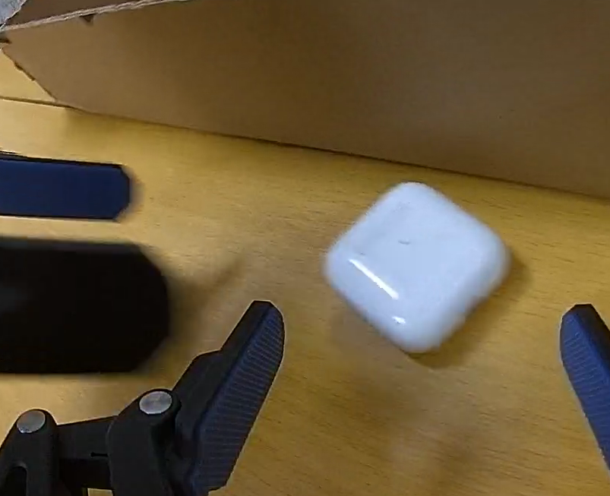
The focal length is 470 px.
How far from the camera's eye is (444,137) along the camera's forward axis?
0.429 feet

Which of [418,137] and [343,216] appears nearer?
[418,137]

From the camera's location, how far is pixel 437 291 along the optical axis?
0.11 meters

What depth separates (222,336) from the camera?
156mm

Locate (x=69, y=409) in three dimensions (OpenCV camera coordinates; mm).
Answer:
(-99, 67, 167)

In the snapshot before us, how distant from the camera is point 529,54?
0.08 m

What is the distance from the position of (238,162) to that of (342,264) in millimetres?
85

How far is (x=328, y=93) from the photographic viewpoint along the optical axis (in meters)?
0.14

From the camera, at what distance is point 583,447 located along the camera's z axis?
0.311 ft

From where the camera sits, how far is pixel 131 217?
0.676 ft

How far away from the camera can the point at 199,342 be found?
158 millimetres

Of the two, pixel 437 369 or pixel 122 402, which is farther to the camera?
pixel 122 402

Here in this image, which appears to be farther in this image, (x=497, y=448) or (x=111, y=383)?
(x=111, y=383)

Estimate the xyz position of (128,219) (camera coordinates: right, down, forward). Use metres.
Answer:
(-0.083, -0.011, 0.207)

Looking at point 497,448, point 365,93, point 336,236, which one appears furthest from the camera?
point 336,236

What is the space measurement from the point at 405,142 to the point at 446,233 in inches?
1.46

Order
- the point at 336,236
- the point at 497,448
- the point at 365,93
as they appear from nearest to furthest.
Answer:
the point at 497,448, the point at 365,93, the point at 336,236

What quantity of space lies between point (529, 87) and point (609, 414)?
7.4 centimetres

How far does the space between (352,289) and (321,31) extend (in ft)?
0.22

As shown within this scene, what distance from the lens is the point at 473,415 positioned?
0.11 m

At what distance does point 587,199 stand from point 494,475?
89 millimetres

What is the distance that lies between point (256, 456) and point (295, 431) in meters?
0.01

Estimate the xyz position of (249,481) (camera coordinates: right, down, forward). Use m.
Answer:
(-0.020, 0.069, 0.127)
